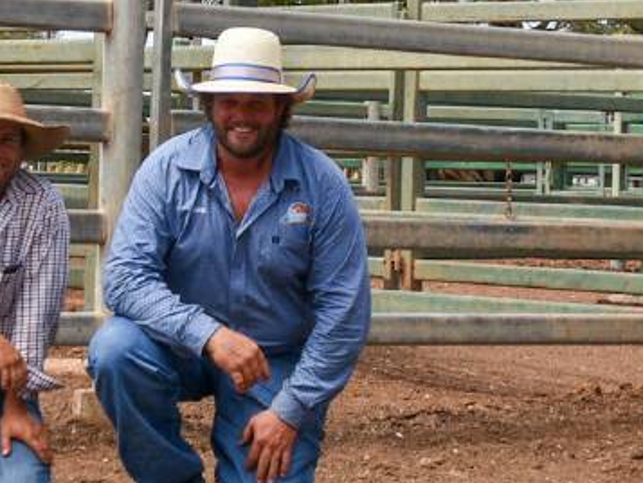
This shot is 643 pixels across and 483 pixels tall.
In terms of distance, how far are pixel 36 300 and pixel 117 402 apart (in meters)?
0.42

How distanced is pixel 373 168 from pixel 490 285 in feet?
4.15

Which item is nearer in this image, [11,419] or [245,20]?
[11,419]

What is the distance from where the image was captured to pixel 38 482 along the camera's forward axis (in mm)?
5583

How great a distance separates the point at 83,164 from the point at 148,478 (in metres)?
12.3

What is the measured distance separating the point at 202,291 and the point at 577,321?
2.43m

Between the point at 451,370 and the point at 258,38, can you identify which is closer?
the point at 258,38

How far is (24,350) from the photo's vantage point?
5773mm

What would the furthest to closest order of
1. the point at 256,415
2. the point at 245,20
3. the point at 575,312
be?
the point at 575,312 → the point at 245,20 → the point at 256,415

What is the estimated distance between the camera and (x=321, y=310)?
18.4 ft

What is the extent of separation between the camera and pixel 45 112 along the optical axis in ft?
21.6

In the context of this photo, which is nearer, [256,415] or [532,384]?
[256,415]

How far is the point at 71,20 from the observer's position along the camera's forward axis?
681cm

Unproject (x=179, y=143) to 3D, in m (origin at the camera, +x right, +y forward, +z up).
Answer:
(-0.34, 5.69, 0.24)

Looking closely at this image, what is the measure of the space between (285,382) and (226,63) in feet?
2.55

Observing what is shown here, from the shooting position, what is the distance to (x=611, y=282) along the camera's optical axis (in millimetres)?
10608

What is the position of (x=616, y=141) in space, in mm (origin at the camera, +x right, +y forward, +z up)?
(1007, 7835, 340)

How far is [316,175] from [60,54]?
3.65m

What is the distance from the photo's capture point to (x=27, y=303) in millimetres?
5786

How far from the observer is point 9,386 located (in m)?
5.64

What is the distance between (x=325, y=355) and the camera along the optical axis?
218 inches

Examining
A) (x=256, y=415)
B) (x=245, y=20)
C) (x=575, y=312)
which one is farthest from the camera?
(x=575, y=312)

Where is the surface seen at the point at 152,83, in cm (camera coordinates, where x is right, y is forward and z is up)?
(-50, 695, 47)
